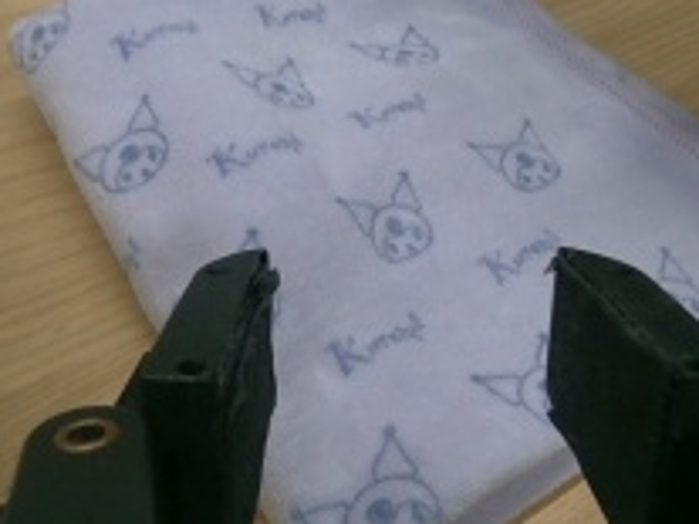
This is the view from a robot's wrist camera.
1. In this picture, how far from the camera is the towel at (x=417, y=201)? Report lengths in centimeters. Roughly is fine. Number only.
21
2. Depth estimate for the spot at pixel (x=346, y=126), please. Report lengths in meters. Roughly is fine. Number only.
0.22
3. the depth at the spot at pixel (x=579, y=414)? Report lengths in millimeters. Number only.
93
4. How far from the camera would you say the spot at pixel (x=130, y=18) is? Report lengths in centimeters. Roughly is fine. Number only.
22
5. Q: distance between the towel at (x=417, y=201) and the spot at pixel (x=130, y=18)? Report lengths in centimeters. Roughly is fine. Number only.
10
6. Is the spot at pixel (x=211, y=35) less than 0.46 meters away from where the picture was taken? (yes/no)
Yes
